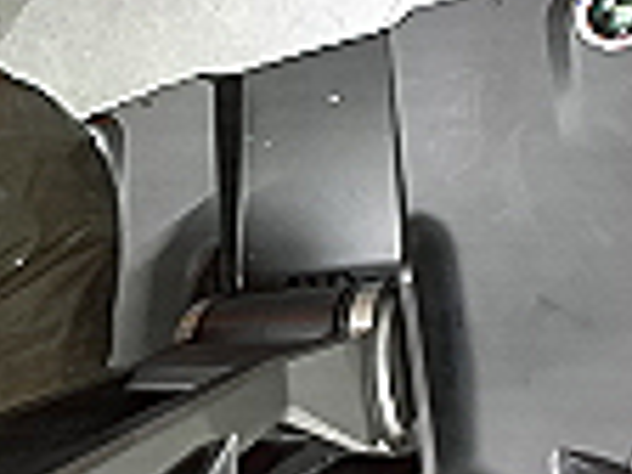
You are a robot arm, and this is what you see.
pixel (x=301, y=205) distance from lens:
51 centimeters
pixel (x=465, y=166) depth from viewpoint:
41 centimeters
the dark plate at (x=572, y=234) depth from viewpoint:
37 centimeters
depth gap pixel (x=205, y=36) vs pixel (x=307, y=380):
59 centimeters
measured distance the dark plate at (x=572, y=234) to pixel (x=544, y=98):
11 centimeters
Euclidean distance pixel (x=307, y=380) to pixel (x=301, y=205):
26 centimeters
